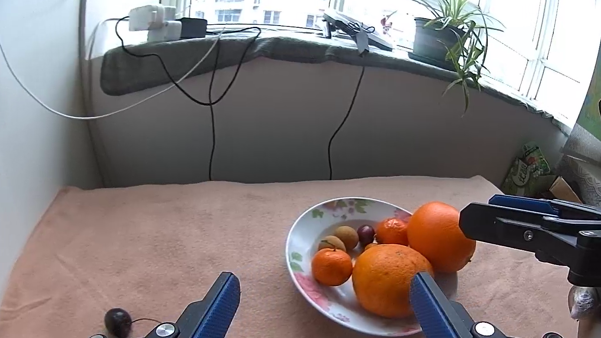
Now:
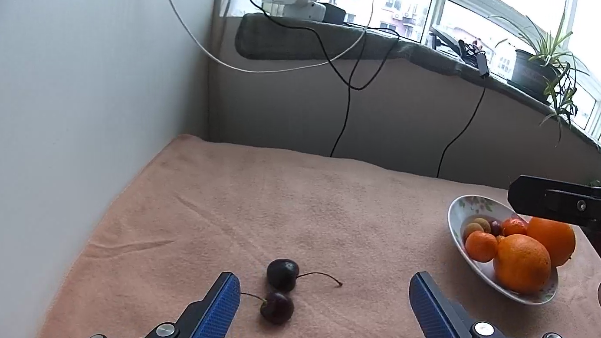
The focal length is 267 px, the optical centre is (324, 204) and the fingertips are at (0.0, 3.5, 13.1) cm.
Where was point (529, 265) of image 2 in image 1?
[387, 288]
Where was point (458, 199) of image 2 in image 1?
[311, 209]
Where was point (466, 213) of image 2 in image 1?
[325, 223]
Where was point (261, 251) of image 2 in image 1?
[106, 300]
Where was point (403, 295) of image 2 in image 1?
[232, 334]
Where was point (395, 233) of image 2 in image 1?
[235, 262]
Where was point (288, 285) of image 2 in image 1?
[121, 333]
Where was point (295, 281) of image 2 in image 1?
[128, 328]
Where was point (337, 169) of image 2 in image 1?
[189, 198]
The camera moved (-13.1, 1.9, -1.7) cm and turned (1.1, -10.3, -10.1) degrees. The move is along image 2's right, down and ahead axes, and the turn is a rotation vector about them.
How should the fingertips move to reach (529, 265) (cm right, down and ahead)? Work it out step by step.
In image 1: (387, 288)
Lens distortion: too large to triangulate
Depth: about 20.0 cm
Right of the camera: about 20.0 cm
Down from the camera: about 5.9 cm
Offset = (right, down, depth) - fingertips = (20.0, 5.9, 20.0) - (0.0, 3.5, 13.1) = (20.0, 2.4, 6.9) cm
Would the fingertips close on that exact spot? no
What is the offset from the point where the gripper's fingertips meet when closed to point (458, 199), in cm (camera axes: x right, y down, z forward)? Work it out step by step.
In image 1: (311, 209)
Lens distortion: too large to triangulate
Depth: about 30.3 cm
Right of the camera: about 16.6 cm
Down from the camera: about -0.6 cm
Offset = (right, down, depth) - fingertips = (16.6, -0.6, 30.3) - (0.0, 3.5, 13.1) = (16.6, -4.1, 17.2) cm
Would the fingertips close on that exact spot? no
